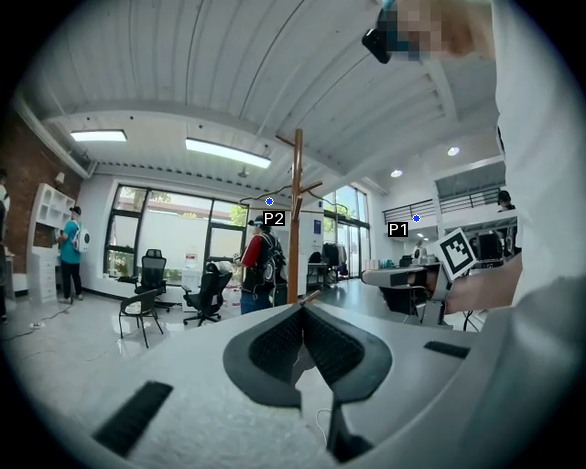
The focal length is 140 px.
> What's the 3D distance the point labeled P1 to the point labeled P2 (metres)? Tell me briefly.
Somewhere around 6.74 meters.
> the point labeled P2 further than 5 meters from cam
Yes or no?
no
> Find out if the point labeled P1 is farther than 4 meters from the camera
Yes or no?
yes
